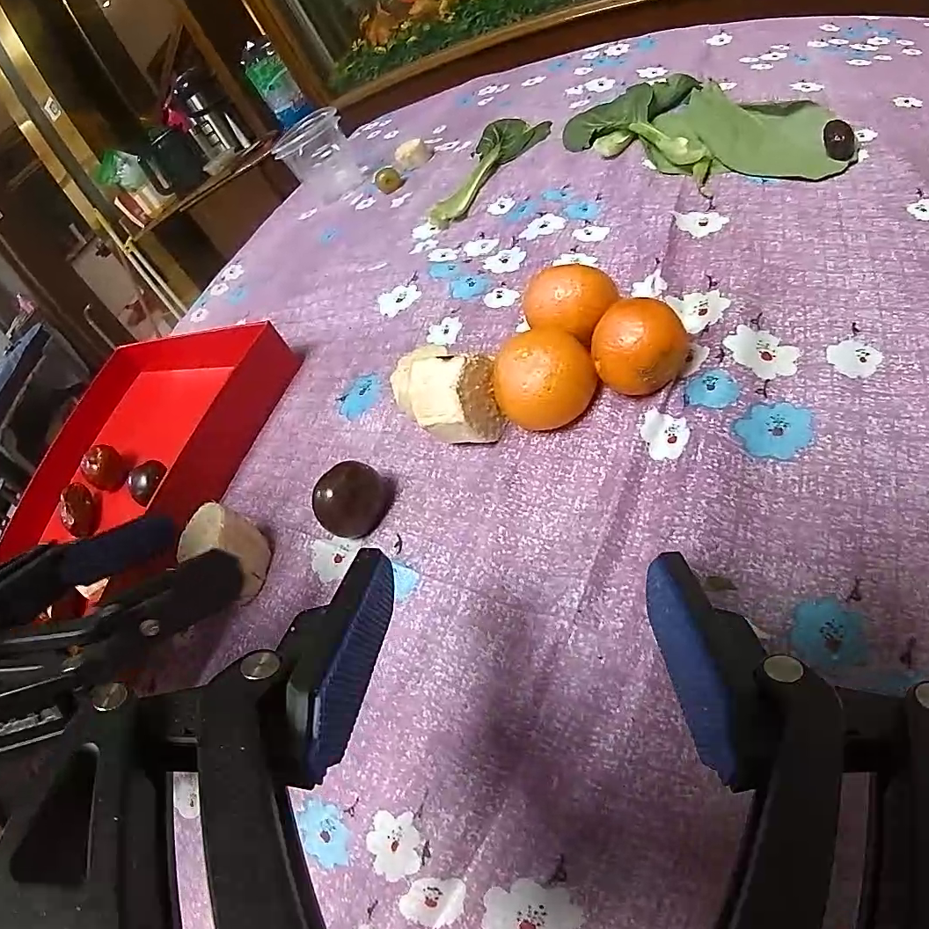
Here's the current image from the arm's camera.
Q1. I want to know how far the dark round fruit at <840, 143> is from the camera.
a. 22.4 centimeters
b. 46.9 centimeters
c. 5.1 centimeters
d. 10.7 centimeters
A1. a

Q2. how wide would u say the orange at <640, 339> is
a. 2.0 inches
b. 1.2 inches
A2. b

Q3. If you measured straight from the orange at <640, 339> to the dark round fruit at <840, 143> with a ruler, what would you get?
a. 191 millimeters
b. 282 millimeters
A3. a

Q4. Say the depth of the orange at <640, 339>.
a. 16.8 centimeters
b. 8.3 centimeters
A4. a

